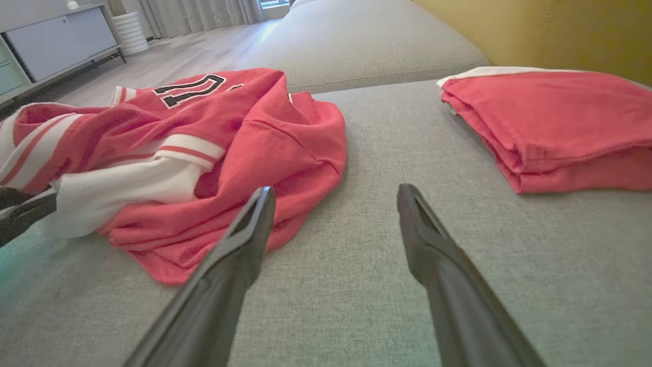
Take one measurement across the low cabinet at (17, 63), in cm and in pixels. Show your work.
Physical size ≈ 35.8 cm
Edge pixels: (3, 32), (31, 92)
Size in the image = √((31 - 3)² + (92 - 32)²) = 66 px
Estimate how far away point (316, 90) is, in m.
0.559
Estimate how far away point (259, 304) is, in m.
0.162
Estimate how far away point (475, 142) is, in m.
0.252
